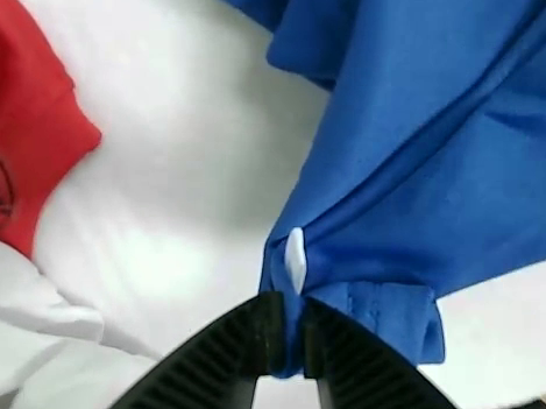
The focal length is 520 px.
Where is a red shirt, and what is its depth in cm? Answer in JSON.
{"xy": [2, 131], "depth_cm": 13.4}
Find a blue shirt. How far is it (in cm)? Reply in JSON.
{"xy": [468, 154], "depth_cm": 14.2}
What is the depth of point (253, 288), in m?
0.182
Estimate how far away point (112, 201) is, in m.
0.161
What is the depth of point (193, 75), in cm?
14.4
